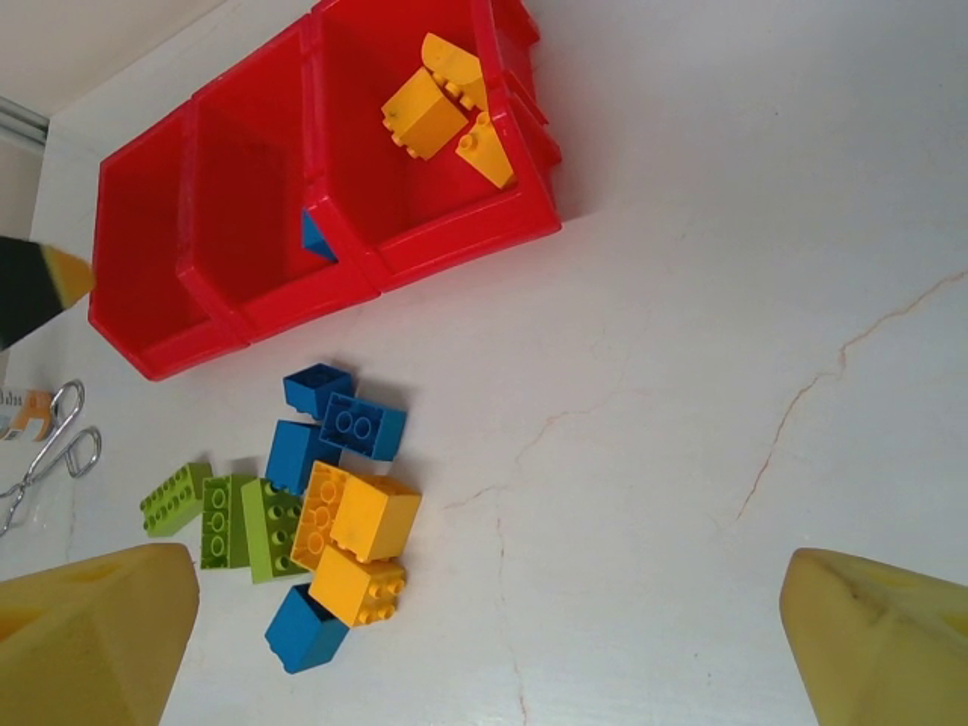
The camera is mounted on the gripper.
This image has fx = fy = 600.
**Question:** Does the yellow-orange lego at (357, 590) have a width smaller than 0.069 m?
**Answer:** yes

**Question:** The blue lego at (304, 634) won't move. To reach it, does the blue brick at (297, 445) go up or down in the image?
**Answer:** down

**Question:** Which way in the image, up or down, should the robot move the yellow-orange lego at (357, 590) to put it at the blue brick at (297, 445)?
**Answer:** up

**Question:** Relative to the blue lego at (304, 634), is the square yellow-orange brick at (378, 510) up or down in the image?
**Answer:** up

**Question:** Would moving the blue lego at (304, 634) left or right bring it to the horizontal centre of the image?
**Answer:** right

